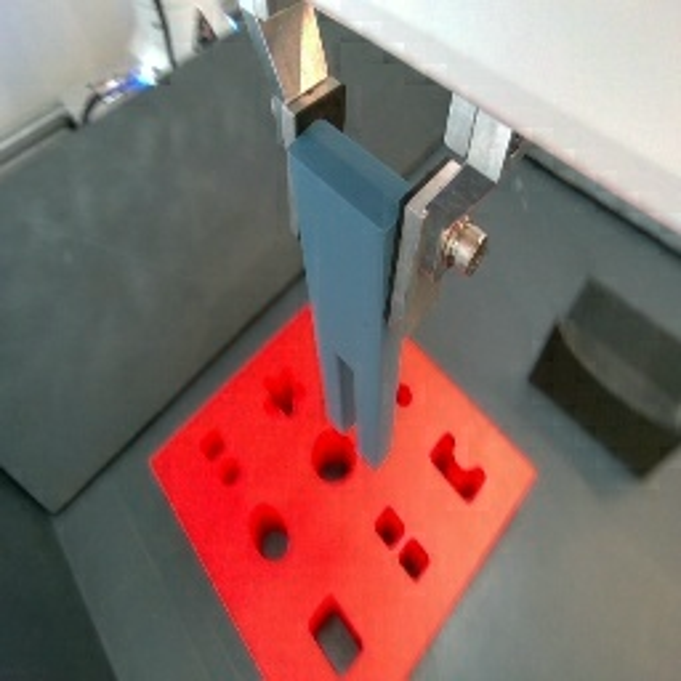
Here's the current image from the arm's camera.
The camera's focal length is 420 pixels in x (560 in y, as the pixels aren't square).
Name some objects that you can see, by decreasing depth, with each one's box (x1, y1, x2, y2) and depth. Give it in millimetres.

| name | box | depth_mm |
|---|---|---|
| black curved block | [532, 282, 681, 476] | 419 |
| red board with holes | [152, 311, 535, 681] | 310 |

